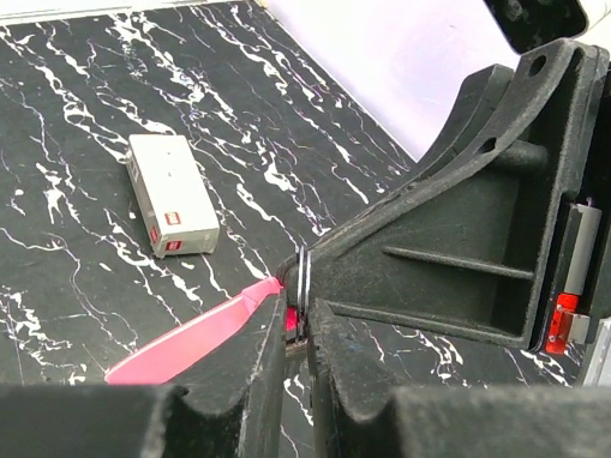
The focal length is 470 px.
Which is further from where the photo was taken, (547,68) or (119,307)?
(119,307)

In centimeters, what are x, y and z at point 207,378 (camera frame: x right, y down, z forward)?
(-1.8, 2.7, 8.3)

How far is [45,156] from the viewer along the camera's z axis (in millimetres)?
416

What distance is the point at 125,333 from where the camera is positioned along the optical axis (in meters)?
0.355

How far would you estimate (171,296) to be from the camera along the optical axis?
392 mm

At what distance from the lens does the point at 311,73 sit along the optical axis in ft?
2.292

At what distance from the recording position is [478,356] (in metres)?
0.514

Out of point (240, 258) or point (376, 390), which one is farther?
point (240, 258)

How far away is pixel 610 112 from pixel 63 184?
15.77 inches

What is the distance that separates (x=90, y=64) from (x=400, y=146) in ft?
1.361

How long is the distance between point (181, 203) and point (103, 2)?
0.332 m

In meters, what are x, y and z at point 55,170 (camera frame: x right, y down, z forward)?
(-0.220, -0.051, 0.412)

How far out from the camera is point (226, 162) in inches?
20.20

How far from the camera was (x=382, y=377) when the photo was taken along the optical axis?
0.084m

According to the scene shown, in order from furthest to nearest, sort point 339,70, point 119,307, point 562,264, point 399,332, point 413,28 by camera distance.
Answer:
point 339,70, point 413,28, point 399,332, point 119,307, point 562,264

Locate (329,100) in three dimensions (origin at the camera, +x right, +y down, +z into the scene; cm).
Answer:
(3.4, -18.3, 67.8)

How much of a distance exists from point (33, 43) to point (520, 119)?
1.677 ft

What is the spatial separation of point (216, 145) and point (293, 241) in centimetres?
13.9

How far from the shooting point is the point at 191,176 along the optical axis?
0.431 metres

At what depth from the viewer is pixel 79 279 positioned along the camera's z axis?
1.195 feet

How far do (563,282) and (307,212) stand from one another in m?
0.385

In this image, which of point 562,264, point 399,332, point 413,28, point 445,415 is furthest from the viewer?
point 413,28

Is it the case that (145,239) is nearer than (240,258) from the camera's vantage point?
Yes
